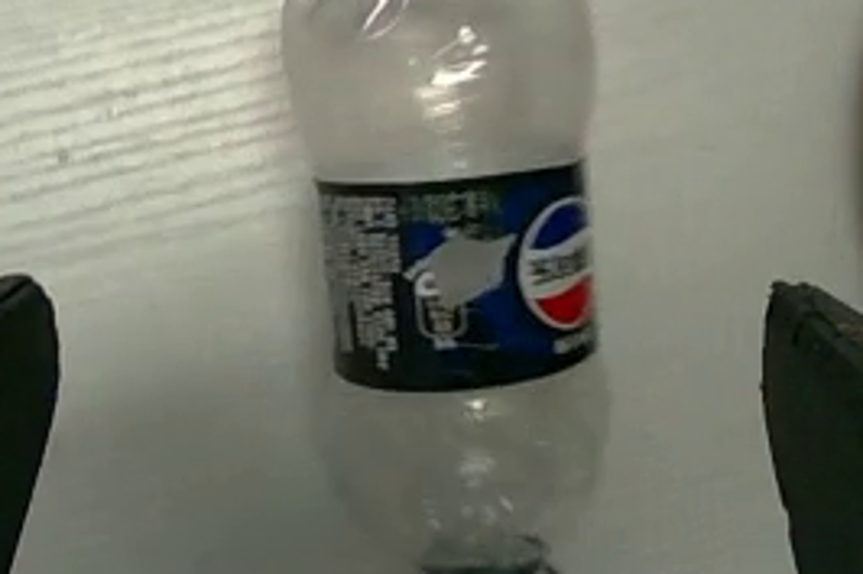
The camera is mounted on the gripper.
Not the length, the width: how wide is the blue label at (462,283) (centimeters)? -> 5.2
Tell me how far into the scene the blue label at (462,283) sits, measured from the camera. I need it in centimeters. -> 24.3
